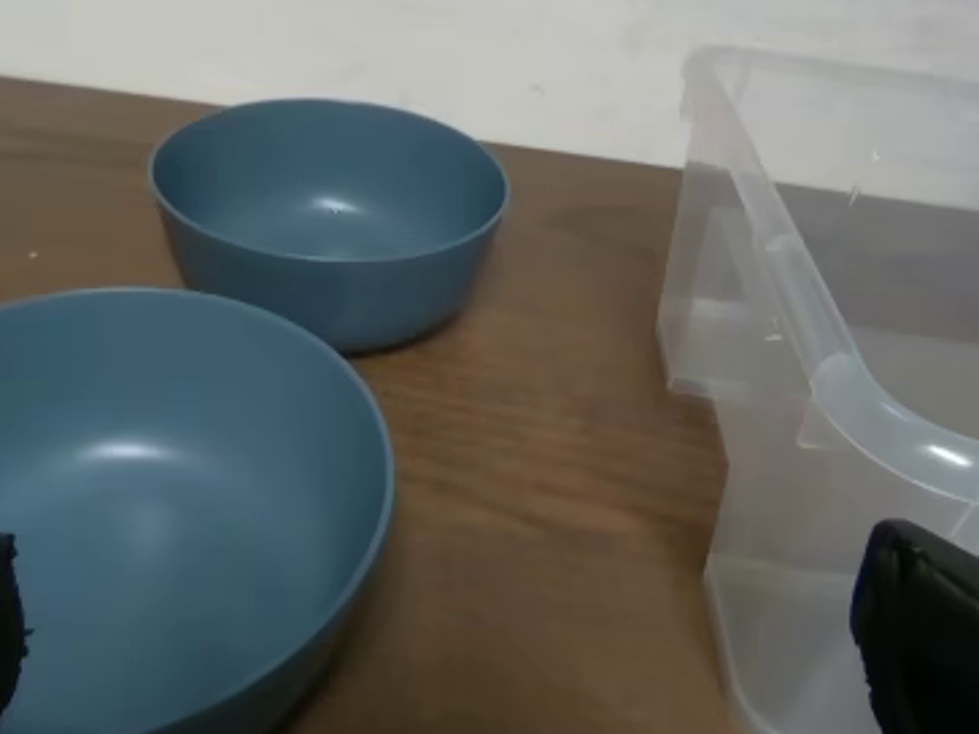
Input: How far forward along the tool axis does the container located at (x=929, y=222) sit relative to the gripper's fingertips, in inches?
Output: 12.3 inches
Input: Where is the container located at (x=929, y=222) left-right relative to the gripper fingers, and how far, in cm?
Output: Right 24.2 centimeters
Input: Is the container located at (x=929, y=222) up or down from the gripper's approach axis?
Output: Down
